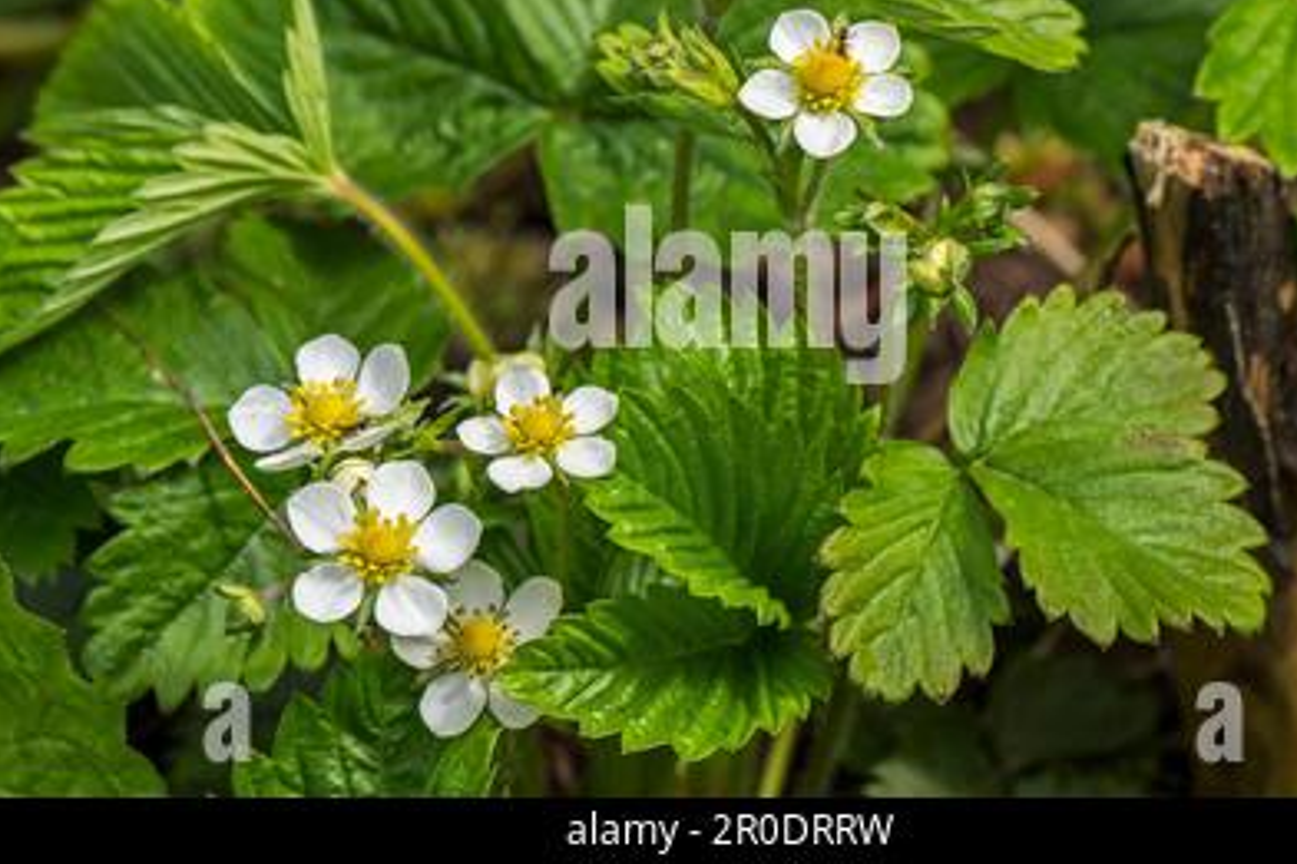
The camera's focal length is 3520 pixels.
Looking at this photo, what's the depth of the serrated green leaf at pixel [1106, 468]?
Answer:
0.310 m
How much is the width of the serrated green leaf at pixel [1106, 468]?
Answer:
0.023 m
Need the farther of the cluster of white flowers and the hairy flower stem at pixel [415, 259] from the camera.
Answer:
the hairy flower stem
